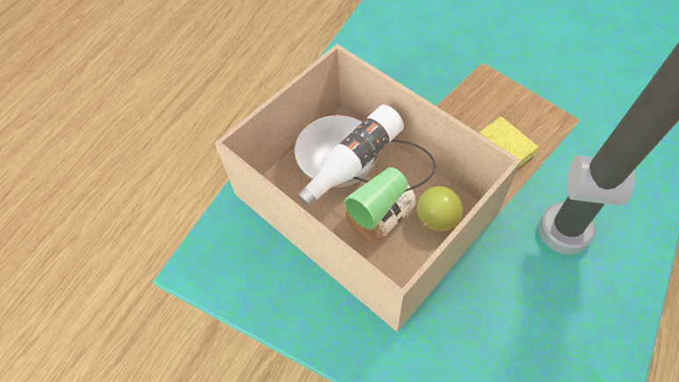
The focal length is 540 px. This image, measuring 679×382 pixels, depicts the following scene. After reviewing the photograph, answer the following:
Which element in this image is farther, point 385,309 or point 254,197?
point 254,197

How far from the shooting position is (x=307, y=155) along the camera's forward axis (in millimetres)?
1055

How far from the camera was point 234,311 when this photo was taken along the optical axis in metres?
0.928

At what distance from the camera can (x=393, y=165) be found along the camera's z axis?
106.0 centimetres

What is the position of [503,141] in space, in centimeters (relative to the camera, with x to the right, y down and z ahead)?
(31.6, -9.6, 103.5)

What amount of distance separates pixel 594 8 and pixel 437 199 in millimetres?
716

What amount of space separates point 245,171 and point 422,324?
15.22 inches

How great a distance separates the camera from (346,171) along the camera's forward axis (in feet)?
3.003

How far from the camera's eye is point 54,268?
1685 millimetres

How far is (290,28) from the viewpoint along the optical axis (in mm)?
2183

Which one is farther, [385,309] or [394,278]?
[394,278]

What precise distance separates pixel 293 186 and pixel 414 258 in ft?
0.889

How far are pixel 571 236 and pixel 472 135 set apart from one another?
0.252 meters

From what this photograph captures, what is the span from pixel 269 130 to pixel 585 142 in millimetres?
628

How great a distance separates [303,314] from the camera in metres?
0.919

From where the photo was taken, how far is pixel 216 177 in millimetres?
1830

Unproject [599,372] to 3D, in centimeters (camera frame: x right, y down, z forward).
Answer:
(41.0, 28.6, 84.9)

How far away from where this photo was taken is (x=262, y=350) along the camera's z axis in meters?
1.527

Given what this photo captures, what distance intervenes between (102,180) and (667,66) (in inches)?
67.60

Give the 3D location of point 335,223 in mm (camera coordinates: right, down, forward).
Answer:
(-6, 60, 999)
